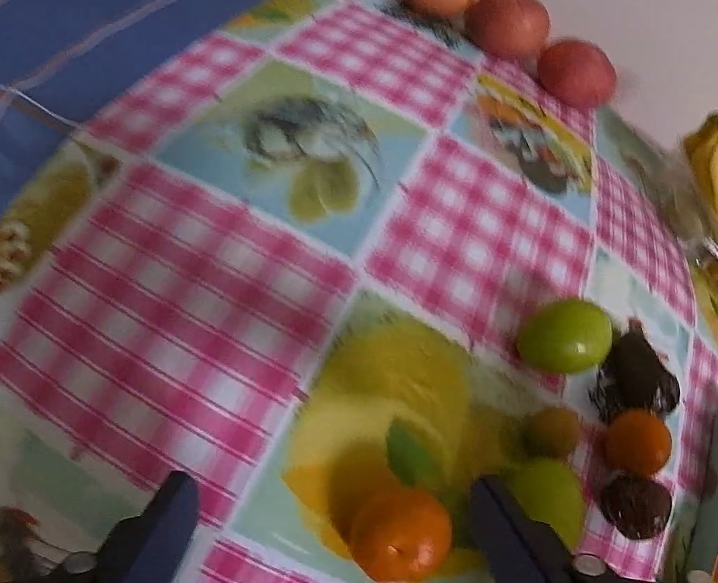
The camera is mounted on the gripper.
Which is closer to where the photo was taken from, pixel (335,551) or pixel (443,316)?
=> pixel (335,551)
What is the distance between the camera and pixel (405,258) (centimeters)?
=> 20.1
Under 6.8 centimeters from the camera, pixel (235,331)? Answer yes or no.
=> no
